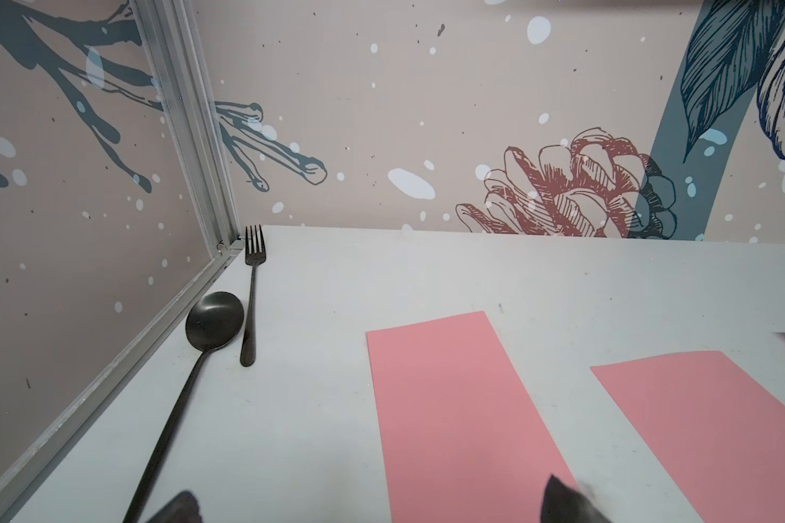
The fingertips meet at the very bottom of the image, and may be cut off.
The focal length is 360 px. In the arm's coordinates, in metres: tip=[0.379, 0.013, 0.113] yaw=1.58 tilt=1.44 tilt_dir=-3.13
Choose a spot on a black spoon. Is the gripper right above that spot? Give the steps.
Black spoon: at (209, 326)
Spot straight below the gripper: below the image
Gap right in the image ~ -0.141 m
Gap up in the image ~ 0.191 m
Image right, in the arm's axes = (cos(yaw), sin(yaw)) = (cos(1.58), sin(1.58)) = (-0.009, 1.000)
Image up, in the arm's axes = (-sin(yaw), cos(yaw)) = (-1.000, -0.009)
Move = gap right * image right + gap up * image up = -0.141 * (-0.009, 1.000) + 0.191 * (-1.000, -0.009) = (-0.190, -0.143) m
Target = tip + move = (0.379, 0.013) + (-0.190, -0.143) = (0.189, -0.130) m
Length of the move = sqrt((-0.190)**2 + (-0.143)**2) = 0.238 m
Lined up (within 0.02 m)? 0.238 >= 0.02, so no
